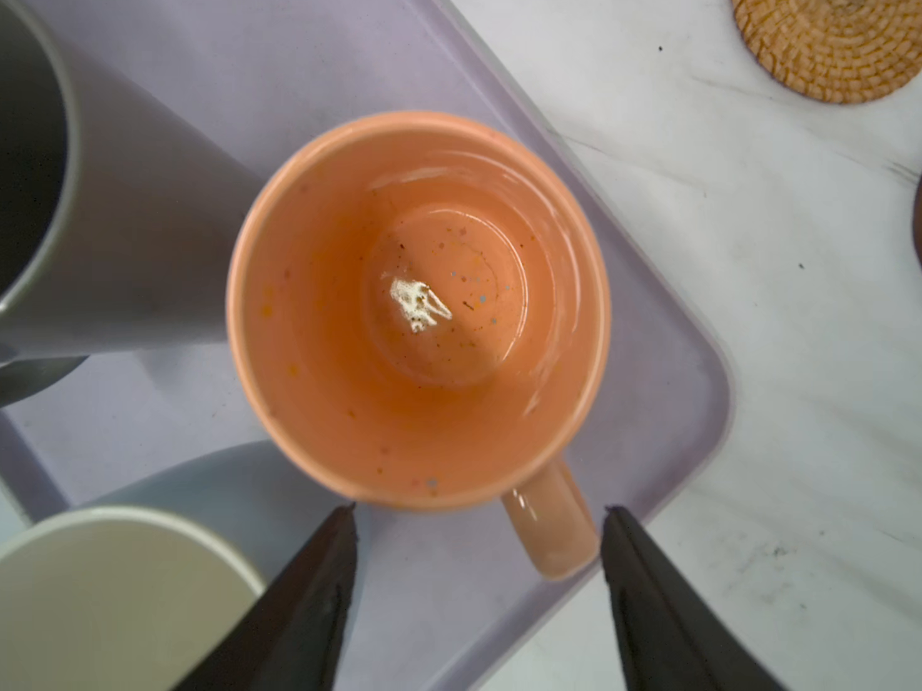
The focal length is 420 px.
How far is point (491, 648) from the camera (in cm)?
18.5
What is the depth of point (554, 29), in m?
0.209
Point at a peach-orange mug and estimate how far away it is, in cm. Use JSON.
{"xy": [419, 296], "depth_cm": 17.1}
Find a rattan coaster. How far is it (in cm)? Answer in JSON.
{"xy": [840, 7], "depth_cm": 20.8}
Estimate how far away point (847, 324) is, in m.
0.202
